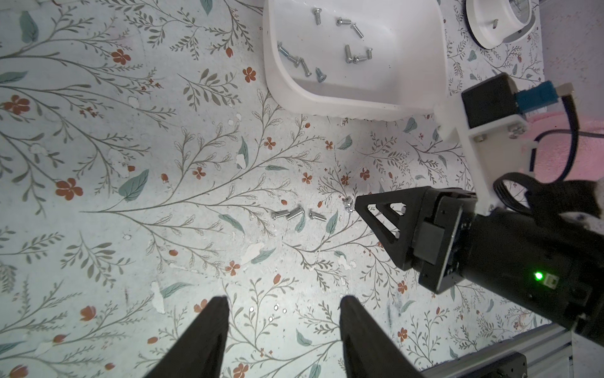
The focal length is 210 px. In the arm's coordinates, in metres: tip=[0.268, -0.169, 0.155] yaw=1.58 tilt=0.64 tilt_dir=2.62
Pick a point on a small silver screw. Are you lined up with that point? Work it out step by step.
Small silver screw: pixel (321, 76)
Going straight down, the gripper lands at: (239, 246)
Error right in the picture ≈ 0.101 m
Error up in the picture ≈ 0.199 m
Picture right, in the arm's axes = (cos(yaw), sin(yaw)) = (cos(1.58), sin(1.58)) = (-0.009, 1.000)
Picture up, in the arm's axes = (-sin(yaw), cos(yaw)) = (-1.000, -0.009)
Move = error right × picture right + error up × picture up = 0.101 × (-0.009, 1.000) + 0.199 × (-1.000, -0.009) = (-0.200, 0.099) m
New position = tip + move = (0.268, -0.169) + (-0.200, 0.099) = (0.068, -0.070) m
Distance to move = √((-0.200)² + 0.099²) = 0.223 m
Lined up (within 0.02 m)? 0.223 ≥ 0.02, so no
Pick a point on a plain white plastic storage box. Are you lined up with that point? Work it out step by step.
Plain white plastic storage box: pixel (387, 88)
Going straight down, the gripper lands at: (239, 246)
Error right in the picture ≈ 0.209 m
Error up in the picture ≈ 0.203 m
Picture right, in the arm's axes = (cos(yaw), sin(yaw)) = (cos(1.58), sin(1.58)) = (-0.009, 1.000)
Picture up, in the arm's axes = (-sin(yaw), cos(yaw)) = (-1.000, -0.009)
Move = error right × picture right + error up × picture up = 0.209 × (-0.009, 1.000) + 0.203 × (-1.000, -0.009) = (-0.205, 0.207) m
New position = tip + move = (0.268, -0.169) + (-0.205, 0.207) = (0.063, 0.038) m
Distance to move = √((-0.205)² + 0.207²) = 0.291 m
Lined up (within 0.02 m)? 0.291 ≥ 0.02, so no
